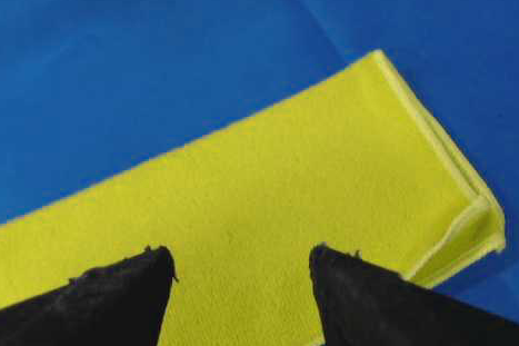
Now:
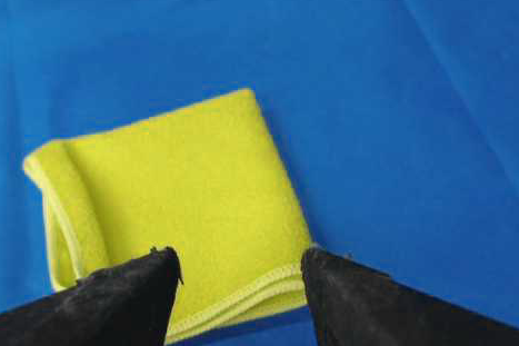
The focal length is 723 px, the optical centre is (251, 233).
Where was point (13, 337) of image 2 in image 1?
on the gripper
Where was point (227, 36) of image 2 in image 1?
[124, 93]
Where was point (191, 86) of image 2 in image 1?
[94, 160]
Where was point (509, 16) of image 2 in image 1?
[420, 11]
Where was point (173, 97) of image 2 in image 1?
[77, 176]
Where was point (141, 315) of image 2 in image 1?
on the gripper
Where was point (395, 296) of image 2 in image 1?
on the gripper
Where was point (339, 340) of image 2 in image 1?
on the gripper
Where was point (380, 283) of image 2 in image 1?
on the gripper
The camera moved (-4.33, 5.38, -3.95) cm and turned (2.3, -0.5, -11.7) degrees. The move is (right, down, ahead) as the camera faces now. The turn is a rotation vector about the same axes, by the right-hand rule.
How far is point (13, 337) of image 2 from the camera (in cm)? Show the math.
Match in image 1: it moves with the camera, so can't triangulate
Depth ≈ 9.4 cm
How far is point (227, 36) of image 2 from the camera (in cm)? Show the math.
Match in image 1: (124, 93)
Lens distortion: small
Without the rotation = (124, 93) rotated by (-2.3, 0.5, 11.7) degrees = (159, 101)
Shift in x = 159 − 227 = -68 px
Pixels from centre = 159 − 251 = -92 px
Depth = (focal length × move right − pixels from centre × move ahead) ÷ shift = (723 × (-4.33) − (-92) × (-3.95)) ÷ (-68) = (-3130.59 − 363.4) ÷ (-68) = -3493.99 ÷ (-68) = 51.4 cm
